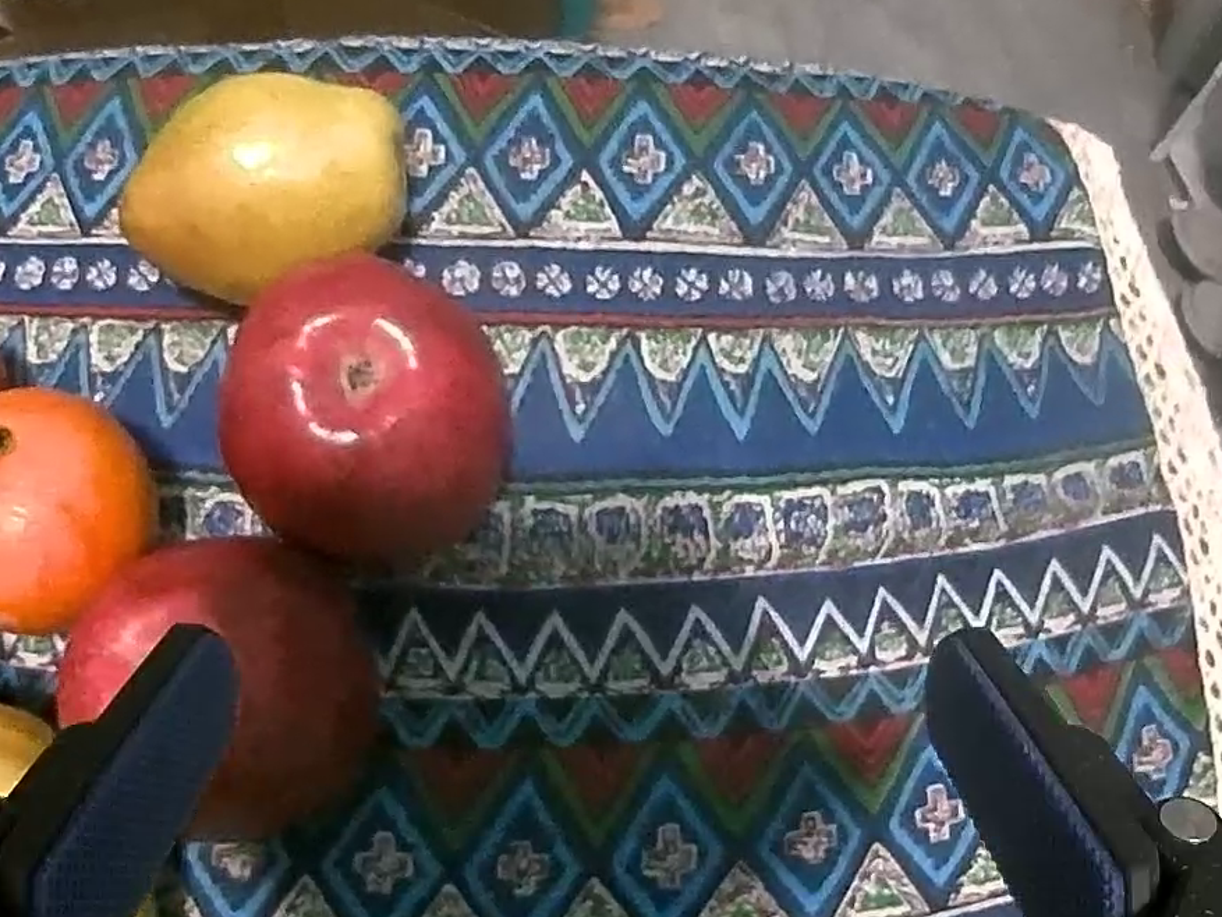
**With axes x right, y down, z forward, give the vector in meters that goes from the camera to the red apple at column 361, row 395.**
(-0.047, -0.001, 0.177)

